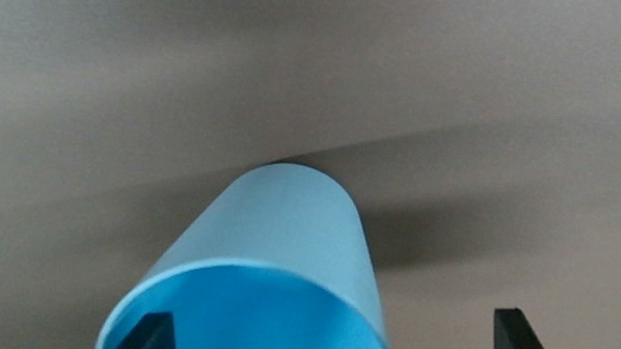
Please report the left/right offset of the cup at 257,344 from the gripper. Give it in centimeters. -> 2.9 to the left
What forward distance along the gripper's axis separates the fingertips from the cup at 257,344, in centimeters? Just the number. -> 2.1
